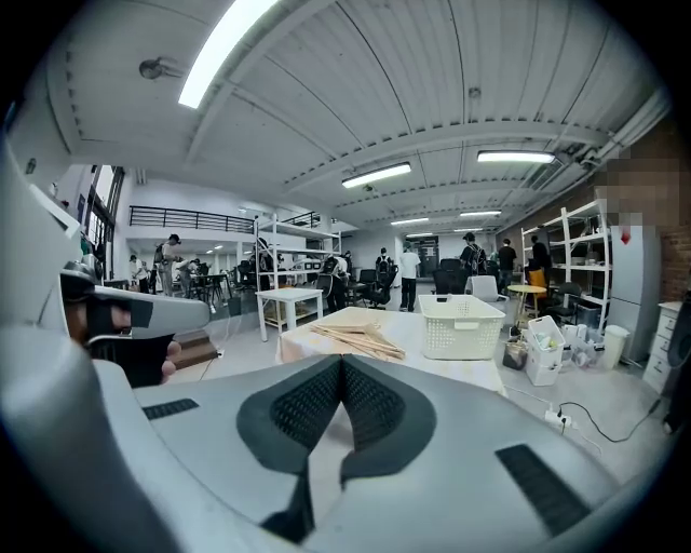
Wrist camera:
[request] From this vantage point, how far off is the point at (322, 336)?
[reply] Its depth is about 0.685 m.
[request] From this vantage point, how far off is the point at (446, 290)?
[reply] Its depth is about 2.236 m.
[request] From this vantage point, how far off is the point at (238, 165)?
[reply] Its depth is about 2.306 m.
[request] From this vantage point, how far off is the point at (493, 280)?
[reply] Its depth is about 2.231 m.
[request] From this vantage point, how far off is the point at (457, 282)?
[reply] Its depth is about 2.099 m.
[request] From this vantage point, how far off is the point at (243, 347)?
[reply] Its depth is about 2.050 m.
